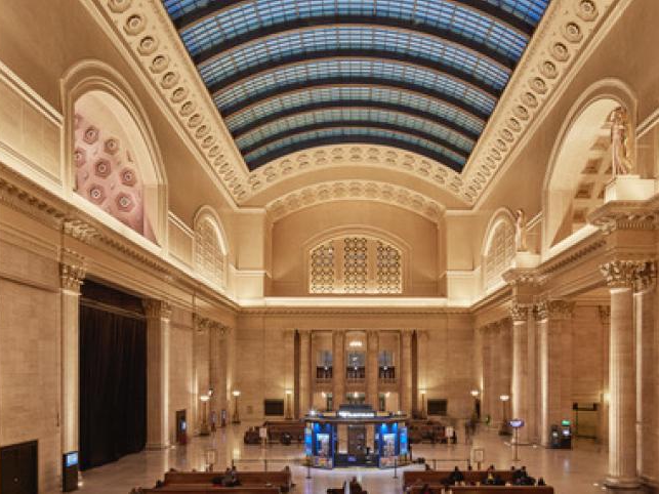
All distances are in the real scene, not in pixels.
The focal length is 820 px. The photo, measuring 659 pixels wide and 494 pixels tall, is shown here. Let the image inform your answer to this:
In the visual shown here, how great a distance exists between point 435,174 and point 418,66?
1311cm

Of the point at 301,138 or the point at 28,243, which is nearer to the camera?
the point at 28,243

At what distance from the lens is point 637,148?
64.0ft

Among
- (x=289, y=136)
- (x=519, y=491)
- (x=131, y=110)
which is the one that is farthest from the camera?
(x=289, y=136)

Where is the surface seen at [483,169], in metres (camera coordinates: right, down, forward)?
(7.49, -3.76, 39.62)

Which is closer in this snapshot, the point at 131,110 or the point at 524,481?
the point at 524,481

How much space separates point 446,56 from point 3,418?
74.7 ft

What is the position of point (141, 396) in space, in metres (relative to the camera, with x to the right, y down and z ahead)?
(-6.60, 5.26, 28.91)

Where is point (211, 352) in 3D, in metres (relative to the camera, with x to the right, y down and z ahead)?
(-5.88, 5.25, 40.93)

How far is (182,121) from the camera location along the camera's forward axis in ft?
102

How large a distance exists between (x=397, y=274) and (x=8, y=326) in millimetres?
35720

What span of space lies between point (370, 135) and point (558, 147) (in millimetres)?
18720

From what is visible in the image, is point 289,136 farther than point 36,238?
Yes

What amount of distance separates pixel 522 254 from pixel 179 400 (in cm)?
1429

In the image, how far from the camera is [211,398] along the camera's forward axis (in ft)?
133

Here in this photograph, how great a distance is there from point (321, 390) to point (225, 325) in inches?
425

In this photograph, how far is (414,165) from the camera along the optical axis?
149 ft

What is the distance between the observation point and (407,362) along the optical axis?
164 feet

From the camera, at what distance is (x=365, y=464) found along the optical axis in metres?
26.3

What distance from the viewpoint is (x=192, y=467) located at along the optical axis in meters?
24.5

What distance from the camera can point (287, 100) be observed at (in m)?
38.5

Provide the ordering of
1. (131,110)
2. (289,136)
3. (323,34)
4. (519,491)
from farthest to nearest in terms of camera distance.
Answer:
(289,136), (323,34), (131,110), (519,491)

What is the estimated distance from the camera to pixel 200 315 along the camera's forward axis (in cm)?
3598
